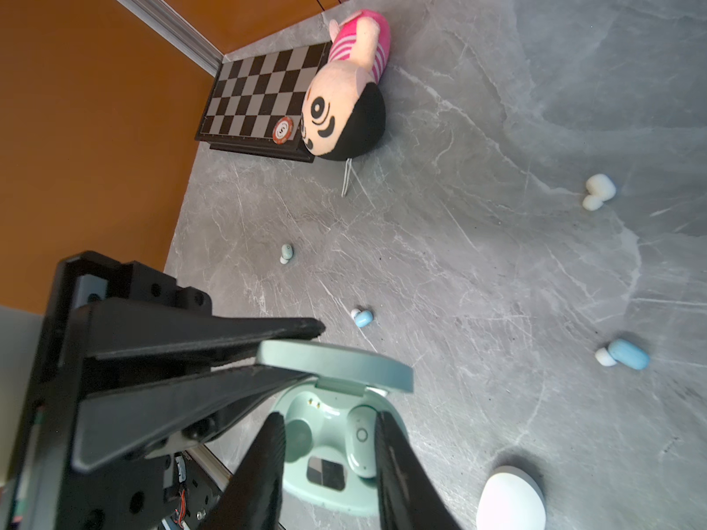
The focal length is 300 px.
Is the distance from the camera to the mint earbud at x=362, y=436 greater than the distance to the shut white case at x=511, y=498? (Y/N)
N
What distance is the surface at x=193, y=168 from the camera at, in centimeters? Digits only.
63.9
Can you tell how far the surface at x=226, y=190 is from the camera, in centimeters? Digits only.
55.4
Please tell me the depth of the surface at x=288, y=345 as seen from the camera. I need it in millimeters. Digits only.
100
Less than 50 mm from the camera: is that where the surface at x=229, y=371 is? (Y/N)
N
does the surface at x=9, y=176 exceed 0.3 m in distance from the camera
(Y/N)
Y
